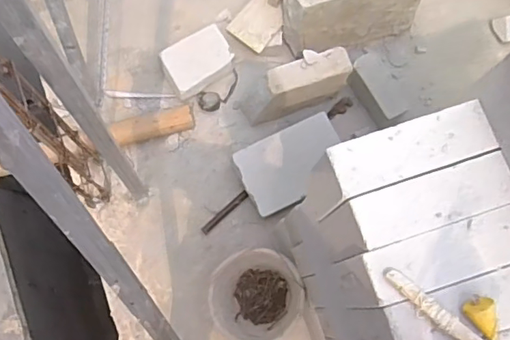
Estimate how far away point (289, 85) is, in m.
1.37
